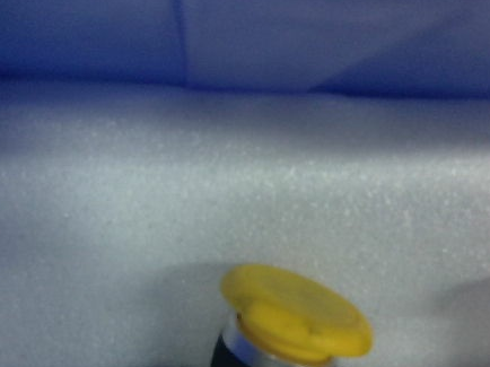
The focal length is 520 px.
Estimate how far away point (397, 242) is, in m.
0.15
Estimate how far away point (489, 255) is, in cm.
15.1
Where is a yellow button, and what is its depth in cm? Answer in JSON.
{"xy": [292, 316], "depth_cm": 12.8}
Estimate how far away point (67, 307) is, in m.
0.16
